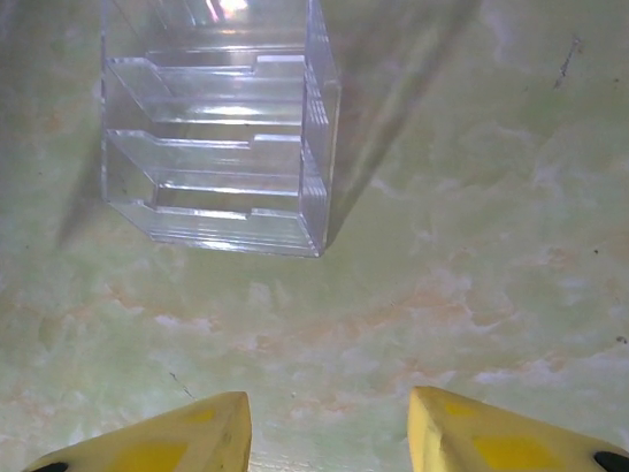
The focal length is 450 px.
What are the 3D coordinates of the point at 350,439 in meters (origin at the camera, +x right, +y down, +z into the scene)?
(0.018, 0.105, 0.230)

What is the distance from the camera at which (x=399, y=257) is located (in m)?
0.230

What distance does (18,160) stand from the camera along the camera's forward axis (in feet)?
0.961

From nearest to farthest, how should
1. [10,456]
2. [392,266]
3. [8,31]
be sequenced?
[392,266], [10,456], [8,31]

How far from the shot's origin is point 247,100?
0.245m

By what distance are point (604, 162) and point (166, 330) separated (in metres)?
0.246

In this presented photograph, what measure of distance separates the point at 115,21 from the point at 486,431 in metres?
0.233

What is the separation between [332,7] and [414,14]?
45mm

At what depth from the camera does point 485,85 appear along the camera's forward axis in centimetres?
22.5

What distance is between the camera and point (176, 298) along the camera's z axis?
259 millimetres

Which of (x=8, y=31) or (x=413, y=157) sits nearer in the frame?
(x=413, y=157)

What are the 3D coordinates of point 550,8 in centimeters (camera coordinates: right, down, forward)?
(11.8, -11.3, 21.9)

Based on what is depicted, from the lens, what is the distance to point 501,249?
8.59 inches

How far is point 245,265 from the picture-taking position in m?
0.249

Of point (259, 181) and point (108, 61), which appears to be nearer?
point (108, 61)

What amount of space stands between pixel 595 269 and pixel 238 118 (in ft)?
0.653

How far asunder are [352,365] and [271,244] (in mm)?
77

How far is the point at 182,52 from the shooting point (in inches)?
10.24

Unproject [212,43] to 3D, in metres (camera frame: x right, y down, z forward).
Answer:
(-0.059, -0.110, 0.256)

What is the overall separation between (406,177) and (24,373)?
263 mm

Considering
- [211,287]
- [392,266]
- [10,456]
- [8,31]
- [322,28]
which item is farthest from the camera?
[8,31]

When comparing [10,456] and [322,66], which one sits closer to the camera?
[322,66]

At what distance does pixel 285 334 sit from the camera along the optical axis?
0.242m
